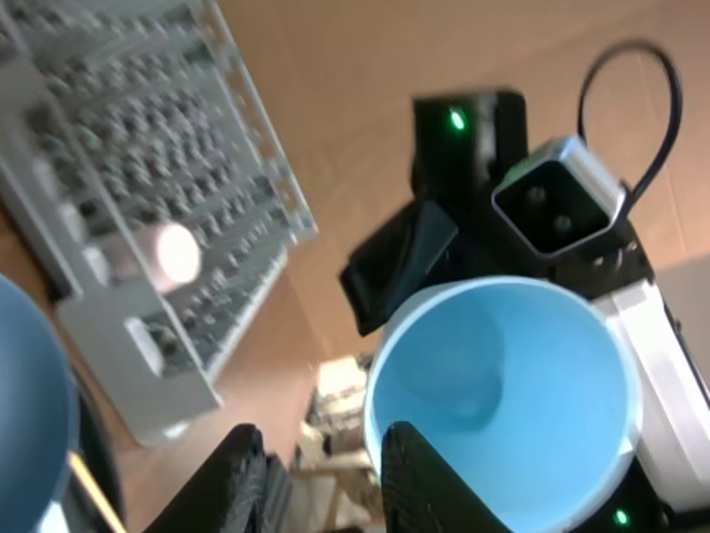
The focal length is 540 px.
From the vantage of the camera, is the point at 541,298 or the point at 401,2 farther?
the point at 401,2

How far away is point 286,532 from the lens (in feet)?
2.227

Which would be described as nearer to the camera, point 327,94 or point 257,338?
point 257,338

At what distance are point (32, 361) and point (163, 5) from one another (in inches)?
22.55

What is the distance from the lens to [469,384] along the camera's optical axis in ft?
0.515

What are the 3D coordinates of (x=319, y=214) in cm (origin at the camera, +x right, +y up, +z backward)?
(-6.4, 9.2, -94.9)

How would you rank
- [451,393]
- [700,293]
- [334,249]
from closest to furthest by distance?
[451,393] → [334,249] → [700,293]

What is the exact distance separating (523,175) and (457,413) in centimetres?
13.5

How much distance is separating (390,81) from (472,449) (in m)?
0.781

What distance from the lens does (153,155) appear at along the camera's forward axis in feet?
2.086

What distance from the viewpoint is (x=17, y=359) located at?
1.222 feet

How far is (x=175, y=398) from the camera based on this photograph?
47.9cm

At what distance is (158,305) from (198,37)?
53.8cm

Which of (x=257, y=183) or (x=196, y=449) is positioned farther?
(x=257, y=183)

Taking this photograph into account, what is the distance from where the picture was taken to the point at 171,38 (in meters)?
0.743

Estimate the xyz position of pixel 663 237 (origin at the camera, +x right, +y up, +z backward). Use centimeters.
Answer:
(49.6, 4.7, -88.6)

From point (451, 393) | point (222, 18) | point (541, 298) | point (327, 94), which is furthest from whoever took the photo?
point (327, 94)

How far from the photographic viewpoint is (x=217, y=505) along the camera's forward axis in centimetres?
6.2

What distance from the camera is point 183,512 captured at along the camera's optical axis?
0.061 meters

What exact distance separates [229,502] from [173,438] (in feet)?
1.792

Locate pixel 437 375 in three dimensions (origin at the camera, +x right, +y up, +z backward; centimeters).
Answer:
(2.4, -3.2, -16.1)

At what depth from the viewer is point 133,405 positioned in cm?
48.6

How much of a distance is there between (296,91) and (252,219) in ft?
0.753
